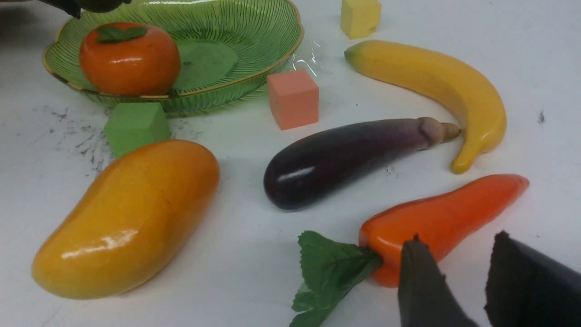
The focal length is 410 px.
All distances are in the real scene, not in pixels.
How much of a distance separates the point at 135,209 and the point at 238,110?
0.175 m

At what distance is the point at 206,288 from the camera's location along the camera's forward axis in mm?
248

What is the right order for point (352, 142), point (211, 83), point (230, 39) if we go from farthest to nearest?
point (230, 39), point (211, 83), point (352, 142)

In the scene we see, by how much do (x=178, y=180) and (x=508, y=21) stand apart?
0.447 metres

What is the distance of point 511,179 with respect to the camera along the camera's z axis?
279 mm

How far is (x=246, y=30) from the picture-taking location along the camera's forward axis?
0.474 metres

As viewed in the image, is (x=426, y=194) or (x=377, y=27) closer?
(x=426, y=194)

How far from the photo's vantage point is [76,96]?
40.4 centimetres

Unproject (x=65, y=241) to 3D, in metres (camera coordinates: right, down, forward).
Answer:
(-0.118, 0.036, 0.209)

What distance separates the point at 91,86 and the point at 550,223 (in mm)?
393

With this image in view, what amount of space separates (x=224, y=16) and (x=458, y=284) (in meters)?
0.389

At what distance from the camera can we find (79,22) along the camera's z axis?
0.426m

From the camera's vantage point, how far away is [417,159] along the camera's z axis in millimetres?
323

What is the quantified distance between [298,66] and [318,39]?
0.069 metres

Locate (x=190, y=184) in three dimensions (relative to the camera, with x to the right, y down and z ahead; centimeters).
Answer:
(-6.7, 0.8, 25.2)

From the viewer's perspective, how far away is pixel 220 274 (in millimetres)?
254

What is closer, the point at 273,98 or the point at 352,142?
the point at 352,142

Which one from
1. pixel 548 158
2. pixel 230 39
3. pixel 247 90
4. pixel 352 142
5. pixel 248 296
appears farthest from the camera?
pixel 230 39

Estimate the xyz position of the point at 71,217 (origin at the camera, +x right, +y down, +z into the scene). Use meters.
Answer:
(-0.123, 0.025, 0.225)

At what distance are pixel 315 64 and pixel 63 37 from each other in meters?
0.250

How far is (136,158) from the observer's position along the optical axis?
0.253 metres

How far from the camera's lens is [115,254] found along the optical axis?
21.3 cm

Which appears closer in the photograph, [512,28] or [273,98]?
[273,98]
